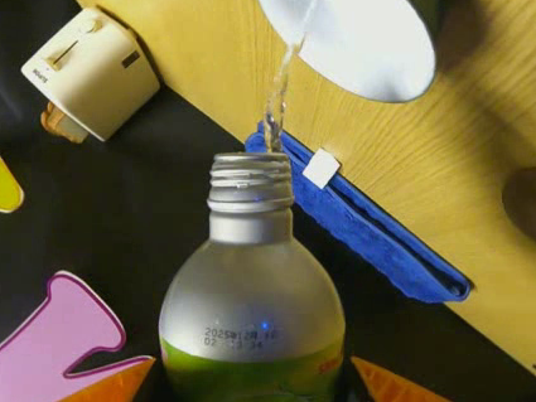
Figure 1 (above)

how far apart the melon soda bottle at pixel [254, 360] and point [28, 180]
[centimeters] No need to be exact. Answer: around 49cm
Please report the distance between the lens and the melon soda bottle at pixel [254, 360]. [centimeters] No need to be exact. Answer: around 10cm
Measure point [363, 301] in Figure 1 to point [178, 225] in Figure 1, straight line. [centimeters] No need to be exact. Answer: around 25cm
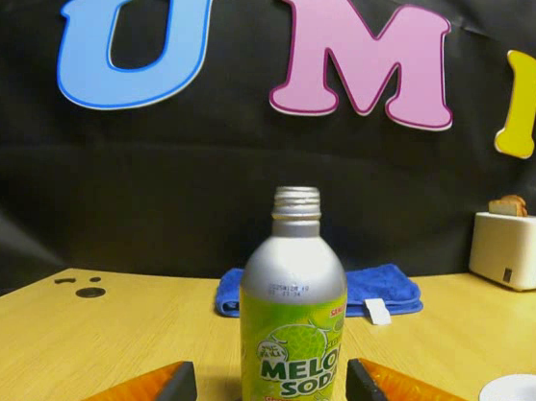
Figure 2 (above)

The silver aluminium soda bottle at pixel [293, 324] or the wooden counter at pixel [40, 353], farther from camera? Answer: the wooden counter
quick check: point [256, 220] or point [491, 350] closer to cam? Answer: point [491, 350]
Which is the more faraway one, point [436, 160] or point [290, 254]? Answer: point [436, 160]
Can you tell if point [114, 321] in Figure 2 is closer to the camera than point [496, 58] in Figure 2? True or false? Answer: true
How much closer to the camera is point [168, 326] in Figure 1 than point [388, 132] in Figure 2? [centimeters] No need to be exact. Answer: 38cm
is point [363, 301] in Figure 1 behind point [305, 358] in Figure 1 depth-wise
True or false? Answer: true
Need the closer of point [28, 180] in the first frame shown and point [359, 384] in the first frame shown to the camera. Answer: point [359, 384] in the first frame shown
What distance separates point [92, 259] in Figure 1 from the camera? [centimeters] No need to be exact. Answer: around 44cm
